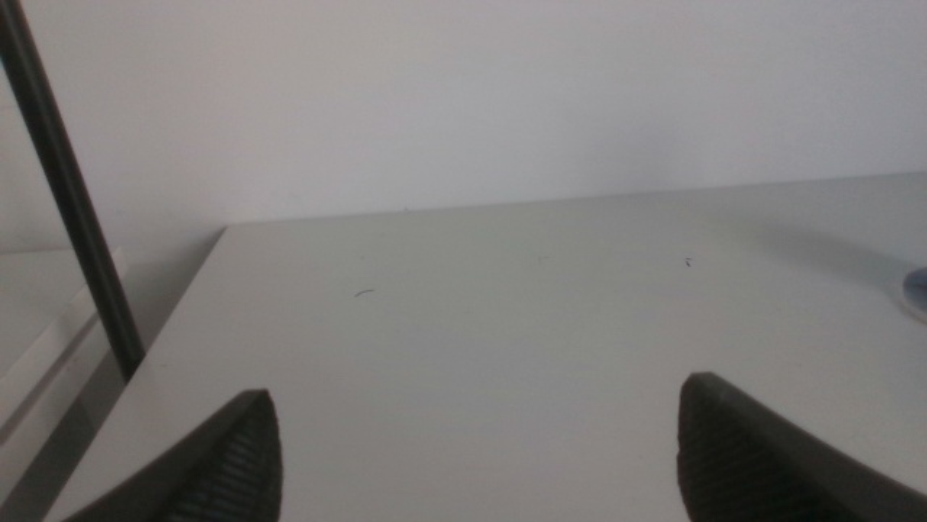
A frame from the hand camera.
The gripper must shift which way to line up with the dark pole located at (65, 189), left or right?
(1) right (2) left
2
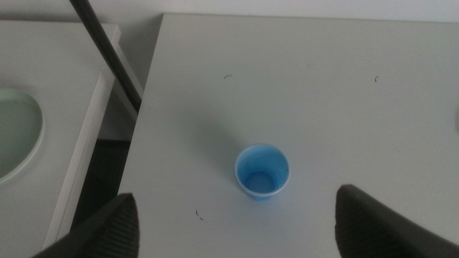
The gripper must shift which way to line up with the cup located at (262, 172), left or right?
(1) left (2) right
2
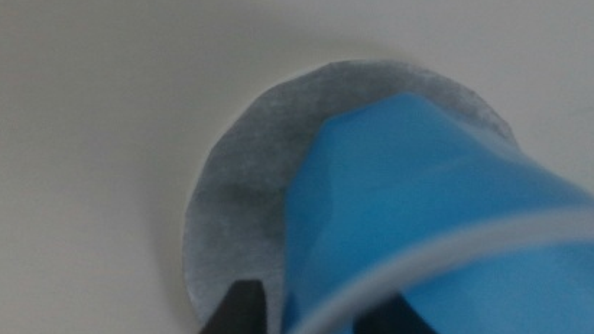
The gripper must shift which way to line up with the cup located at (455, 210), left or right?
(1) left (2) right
2
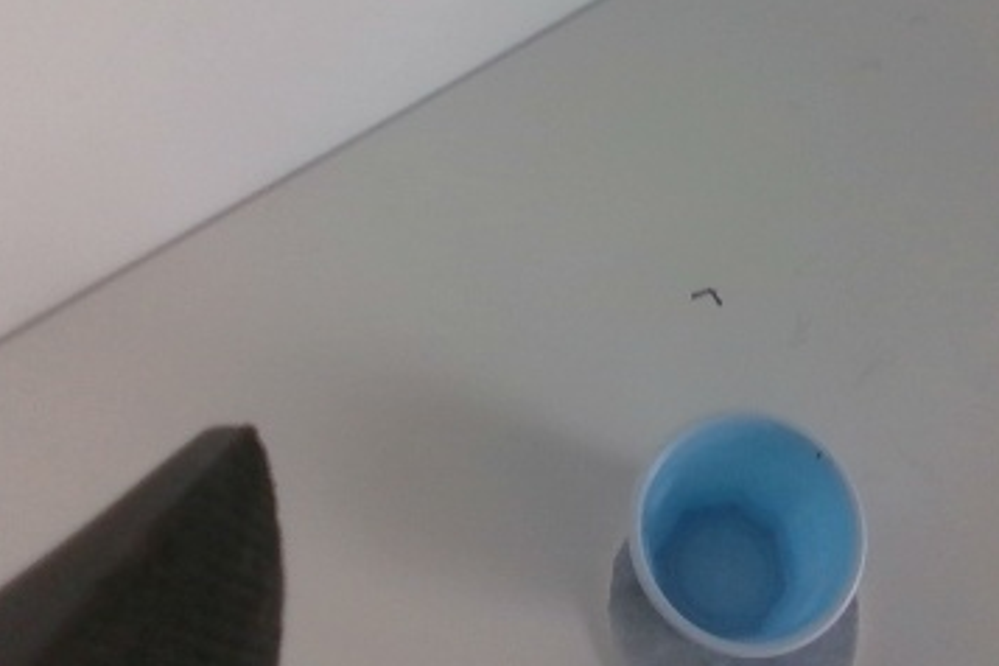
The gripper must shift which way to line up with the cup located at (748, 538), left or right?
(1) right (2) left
1
